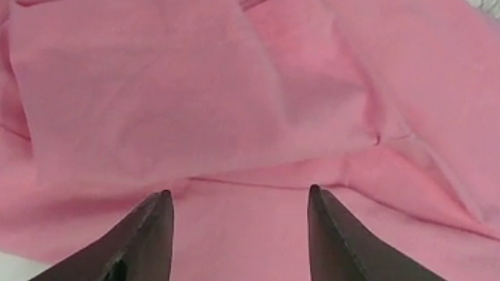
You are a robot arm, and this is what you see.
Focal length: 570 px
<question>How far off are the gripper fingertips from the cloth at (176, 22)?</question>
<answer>It measures 152 millimetres.</answer>
